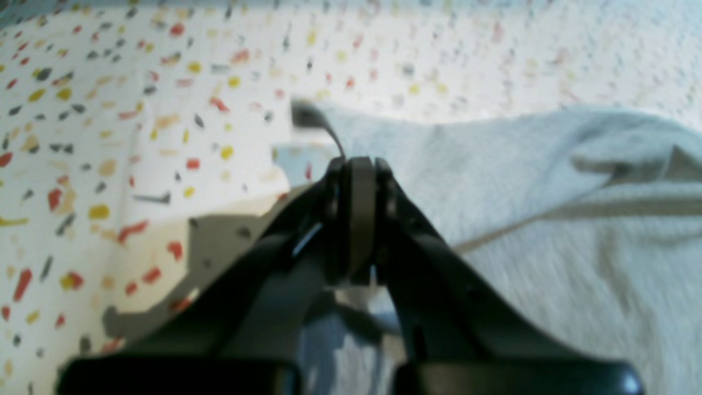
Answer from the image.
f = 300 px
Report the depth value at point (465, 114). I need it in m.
0.248 meters.
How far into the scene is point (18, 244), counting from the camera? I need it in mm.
184 millimeters.
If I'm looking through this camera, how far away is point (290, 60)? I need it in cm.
26.1 centimeters.
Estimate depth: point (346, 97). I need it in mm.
248 millimeters.
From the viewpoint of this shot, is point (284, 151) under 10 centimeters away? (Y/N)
N.
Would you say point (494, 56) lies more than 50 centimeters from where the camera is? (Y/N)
N.
